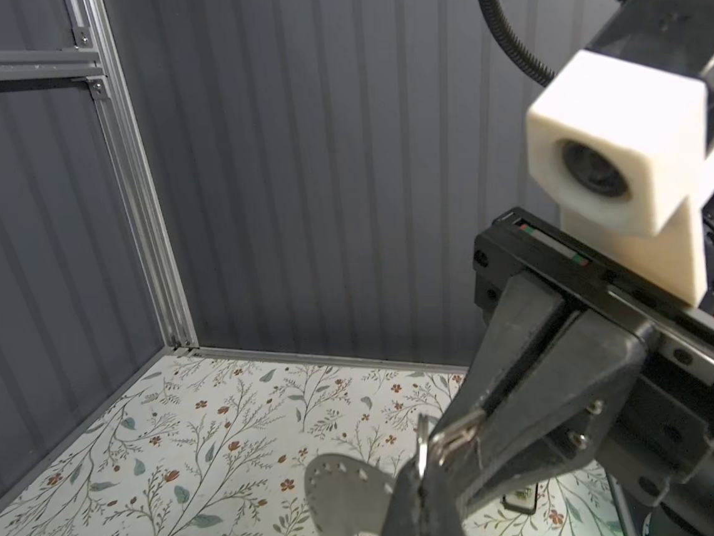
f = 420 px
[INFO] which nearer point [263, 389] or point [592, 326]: point [592, 326]
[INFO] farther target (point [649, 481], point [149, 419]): point [149, 419]
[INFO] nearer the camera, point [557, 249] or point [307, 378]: point [557, 249]
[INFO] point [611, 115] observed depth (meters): 0.080
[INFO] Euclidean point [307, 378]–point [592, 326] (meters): 0.615
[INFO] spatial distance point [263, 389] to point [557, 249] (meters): 0.611
